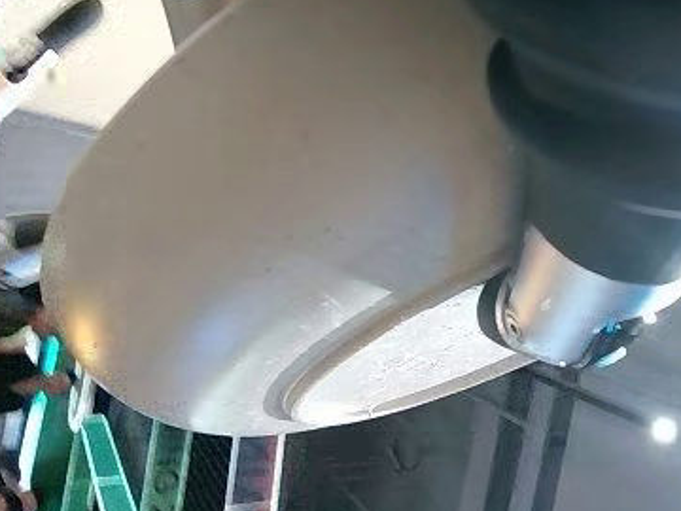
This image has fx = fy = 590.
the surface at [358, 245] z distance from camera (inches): 3
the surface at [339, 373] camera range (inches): 4
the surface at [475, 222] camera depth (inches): 3
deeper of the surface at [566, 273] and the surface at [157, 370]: surface at [157, 370]
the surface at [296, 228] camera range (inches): 3
